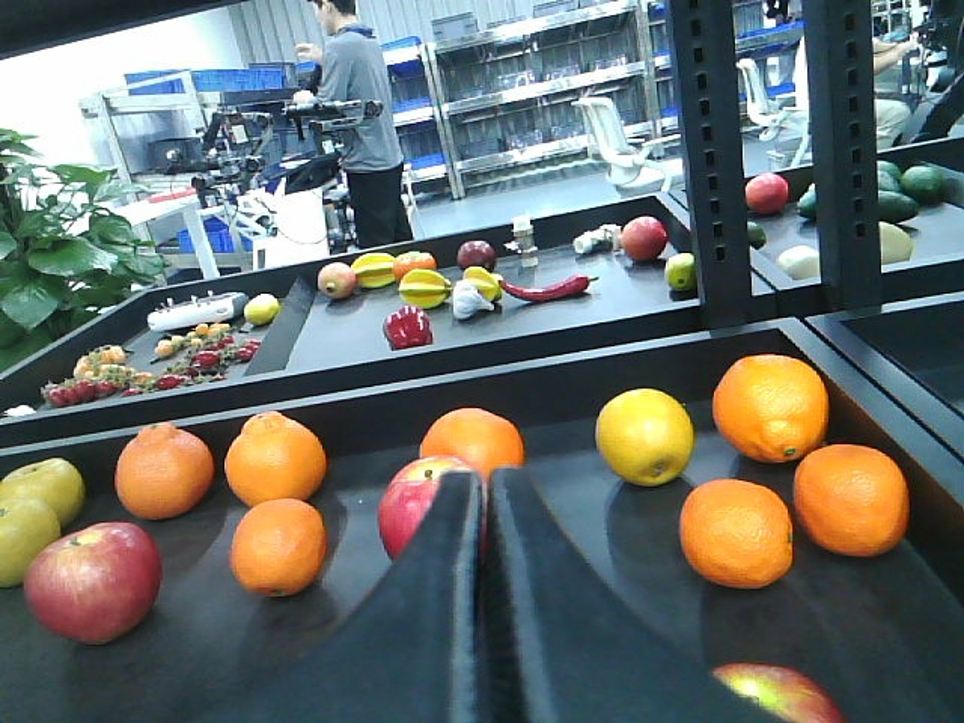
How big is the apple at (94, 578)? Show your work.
Physical span ~ 9.0 cm
Edge pixels: (72, 534), (121, 632)
Apparent span = sqrt((121 - 72)**2 + (632 - 534)**2) = 110 px
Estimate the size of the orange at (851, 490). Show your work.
Physical span ~ 7.4 cm
Edge pixels: (851, 445), (851, 555)
Apparent span = 555 - 445 = 110 px
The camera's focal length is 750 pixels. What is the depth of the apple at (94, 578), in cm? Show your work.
Distance from the camera = focal length * physical span / apparent span = 750 * 9.0 / 110 = 61.4 cm
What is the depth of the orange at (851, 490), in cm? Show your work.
Distance from the camera = focal length * physical span / apparent span = 750 * 7.4 / 110 = 50.5 cm
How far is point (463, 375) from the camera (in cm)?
83.7
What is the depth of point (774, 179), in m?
1.41
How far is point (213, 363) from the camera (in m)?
1.25
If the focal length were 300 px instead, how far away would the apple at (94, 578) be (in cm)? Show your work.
Distance from the camera = focal length * physical span / apparent span = 300 * 9.0 / 110 = 24.5 cm
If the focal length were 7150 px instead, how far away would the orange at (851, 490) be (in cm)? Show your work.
Distance from the camera = focal length * physical span / apparent span = 7150 * 7.4 / 110 = 481.0 cm
